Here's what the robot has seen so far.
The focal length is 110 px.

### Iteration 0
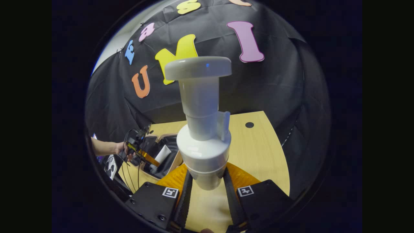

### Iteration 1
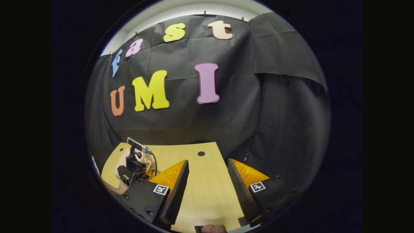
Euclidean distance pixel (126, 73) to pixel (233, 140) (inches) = 46
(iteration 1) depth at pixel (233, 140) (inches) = 37
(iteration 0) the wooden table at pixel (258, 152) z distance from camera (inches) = 18
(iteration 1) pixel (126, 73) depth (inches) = 23
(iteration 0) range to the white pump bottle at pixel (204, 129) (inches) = 3
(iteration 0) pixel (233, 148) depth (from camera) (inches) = 21
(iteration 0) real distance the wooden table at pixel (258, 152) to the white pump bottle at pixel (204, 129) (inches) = 19
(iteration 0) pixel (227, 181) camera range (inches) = 4
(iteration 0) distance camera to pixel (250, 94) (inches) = 26
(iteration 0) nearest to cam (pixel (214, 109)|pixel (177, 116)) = pixel (214, 109)
